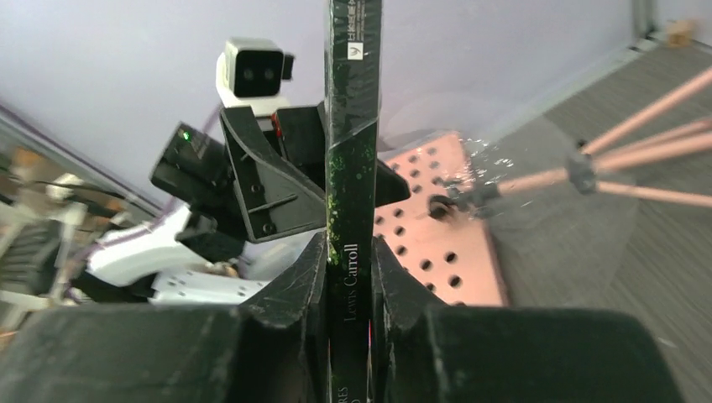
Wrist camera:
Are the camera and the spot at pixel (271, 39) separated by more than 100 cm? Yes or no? no
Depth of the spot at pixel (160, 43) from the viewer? It's roughly 58.4 cm from the lens.
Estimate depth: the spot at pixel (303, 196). About 23.1 cm.
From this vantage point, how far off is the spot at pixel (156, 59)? It's roughly 59.8 cm from the lens.
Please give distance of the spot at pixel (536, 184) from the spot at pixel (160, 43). 62.4 cm
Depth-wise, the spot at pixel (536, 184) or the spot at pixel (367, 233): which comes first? It's the spot at pixel (367, 233).
